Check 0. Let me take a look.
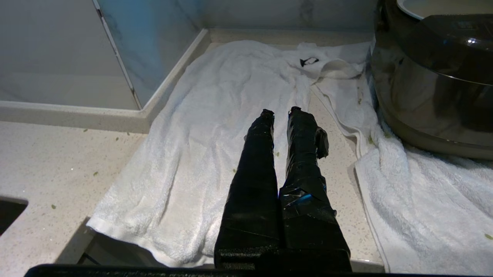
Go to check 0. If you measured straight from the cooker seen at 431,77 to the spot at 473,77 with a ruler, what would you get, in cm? 3.9
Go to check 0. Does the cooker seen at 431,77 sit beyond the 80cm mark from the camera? No.
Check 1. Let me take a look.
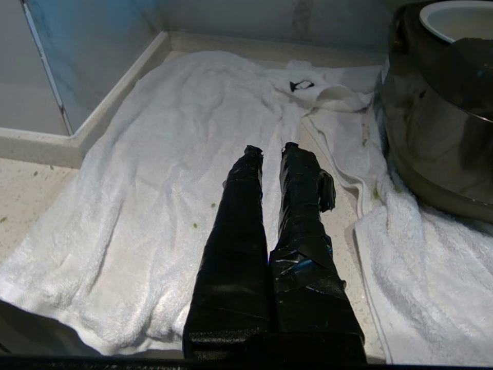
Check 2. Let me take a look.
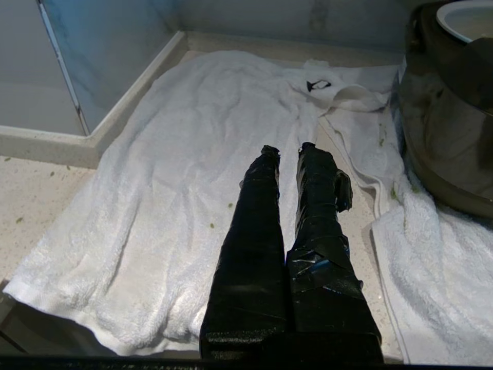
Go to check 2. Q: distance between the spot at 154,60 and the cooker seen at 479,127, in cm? 53.8
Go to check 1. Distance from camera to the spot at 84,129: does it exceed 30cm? Yes.
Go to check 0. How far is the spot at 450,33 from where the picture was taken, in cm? 28.4
